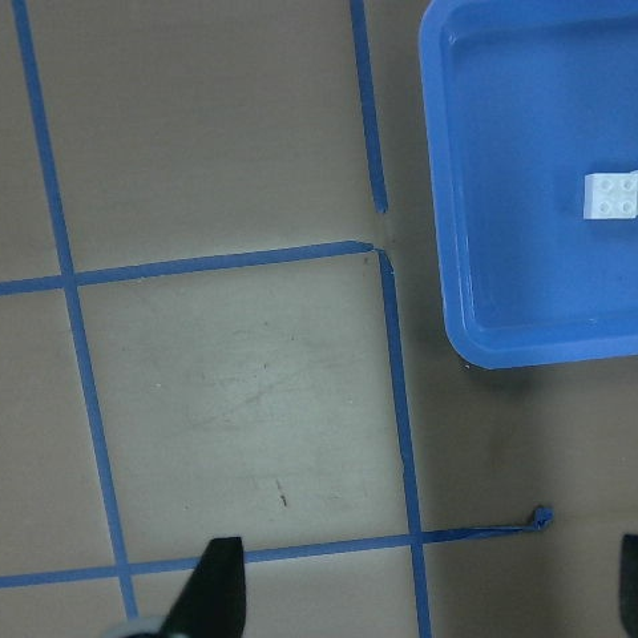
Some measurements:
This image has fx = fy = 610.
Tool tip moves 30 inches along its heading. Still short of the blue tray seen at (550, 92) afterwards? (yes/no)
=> no
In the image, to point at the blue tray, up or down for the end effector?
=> Shift up.
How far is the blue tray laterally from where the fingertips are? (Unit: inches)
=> Approximately 4.2 inches to the right.
